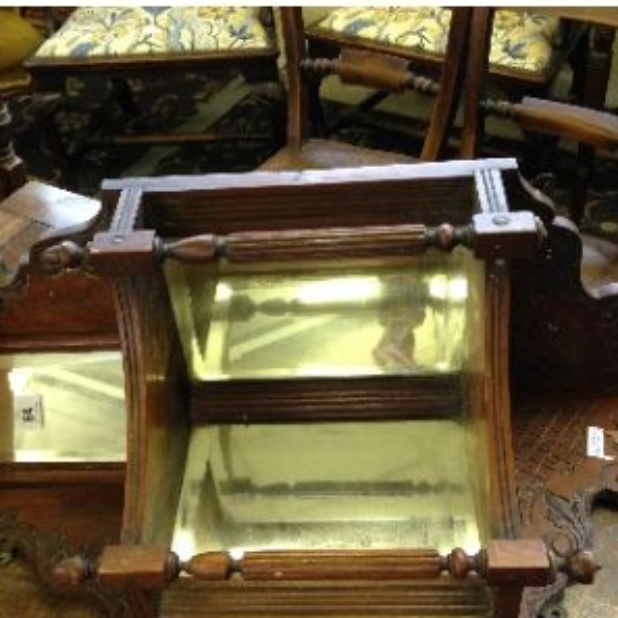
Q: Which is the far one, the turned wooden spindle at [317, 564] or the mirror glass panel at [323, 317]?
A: mirror glass panel
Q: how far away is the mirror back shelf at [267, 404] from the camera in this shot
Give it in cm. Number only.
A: 124.0
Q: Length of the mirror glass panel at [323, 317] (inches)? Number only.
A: 9.9
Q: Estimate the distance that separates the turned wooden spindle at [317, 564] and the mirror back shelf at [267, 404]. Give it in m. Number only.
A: 0.269
